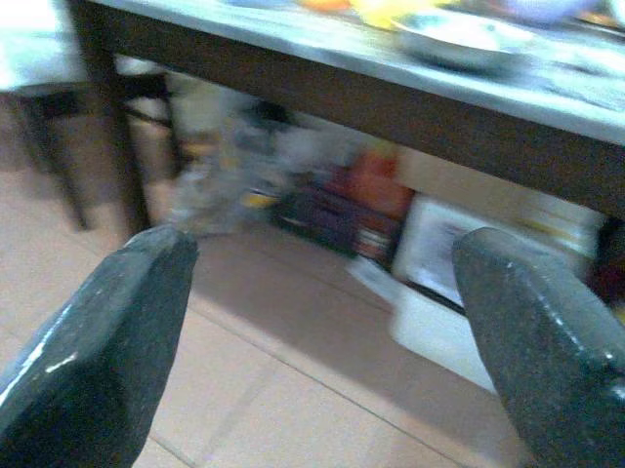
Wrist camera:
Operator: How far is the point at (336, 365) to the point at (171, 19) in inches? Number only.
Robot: 30.0
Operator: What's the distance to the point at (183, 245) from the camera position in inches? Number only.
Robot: 3.5
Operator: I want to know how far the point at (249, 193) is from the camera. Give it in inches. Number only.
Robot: 42.9
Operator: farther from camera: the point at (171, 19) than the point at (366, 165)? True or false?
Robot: false
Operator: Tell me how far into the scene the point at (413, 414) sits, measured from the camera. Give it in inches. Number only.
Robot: 34.2
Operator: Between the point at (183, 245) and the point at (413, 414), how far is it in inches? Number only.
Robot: 35.8
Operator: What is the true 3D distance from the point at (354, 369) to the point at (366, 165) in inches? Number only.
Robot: 20.6
